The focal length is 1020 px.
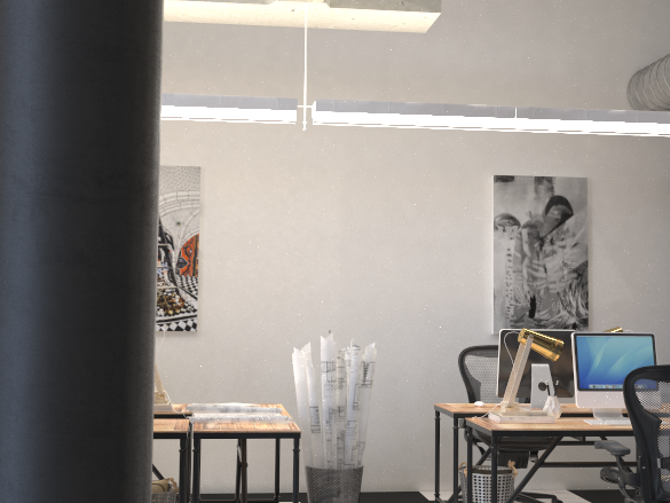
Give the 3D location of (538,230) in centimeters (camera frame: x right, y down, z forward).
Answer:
(152, -16, 760)

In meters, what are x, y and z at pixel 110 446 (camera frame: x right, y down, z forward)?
(-0.62, 0.54, 2.83)

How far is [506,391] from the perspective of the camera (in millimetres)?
5565

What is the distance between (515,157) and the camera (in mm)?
7656

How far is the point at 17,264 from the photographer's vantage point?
279 cm

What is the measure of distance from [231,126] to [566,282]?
2.74 meters

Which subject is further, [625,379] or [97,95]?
[625,379]

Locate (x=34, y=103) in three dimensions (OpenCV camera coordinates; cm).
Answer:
(-83, -41, 281)

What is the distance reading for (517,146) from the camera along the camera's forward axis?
766cm

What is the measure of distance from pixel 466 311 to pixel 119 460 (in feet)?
16.3

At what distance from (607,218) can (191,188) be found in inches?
124

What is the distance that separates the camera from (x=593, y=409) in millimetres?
5755

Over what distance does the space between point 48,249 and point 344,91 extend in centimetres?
495

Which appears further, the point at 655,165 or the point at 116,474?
the point at 655,165

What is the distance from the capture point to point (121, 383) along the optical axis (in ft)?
9.38

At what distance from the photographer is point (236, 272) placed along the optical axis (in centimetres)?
736

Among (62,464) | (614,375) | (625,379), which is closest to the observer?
(62,464)

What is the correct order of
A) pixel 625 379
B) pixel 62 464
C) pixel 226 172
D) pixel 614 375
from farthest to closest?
pixel 226 172 → pixel 614 375 → pixel 625 379 → pixel 62 464

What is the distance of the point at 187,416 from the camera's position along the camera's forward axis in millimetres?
5764

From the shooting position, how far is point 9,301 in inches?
110

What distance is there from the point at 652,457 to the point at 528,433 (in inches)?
25.0

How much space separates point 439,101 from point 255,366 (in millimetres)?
2389

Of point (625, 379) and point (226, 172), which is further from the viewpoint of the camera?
point (226, 172)
